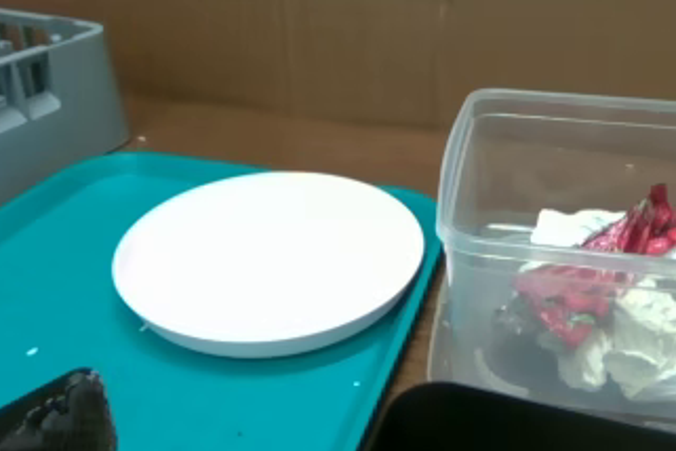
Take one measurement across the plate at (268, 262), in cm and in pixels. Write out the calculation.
Real size ≈ 17.7 cm
Opposite edges: (112, 265), (418, 265)
Apparent size = 418 − 112 = 306 px
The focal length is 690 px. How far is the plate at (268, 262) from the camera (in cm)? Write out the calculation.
Distance from the camera = focal length × real size ÷ apparent size = 690 × 17.7 ÷ 306 = 39.9 cm
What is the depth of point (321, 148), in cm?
61.0
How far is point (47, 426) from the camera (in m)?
0.080
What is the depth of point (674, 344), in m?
0.300
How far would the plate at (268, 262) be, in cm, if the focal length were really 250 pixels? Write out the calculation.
Distance from the camera = focal length × real size ÷ apparent size = 250 × 17.7 ÷ 306 = 14.5 cm
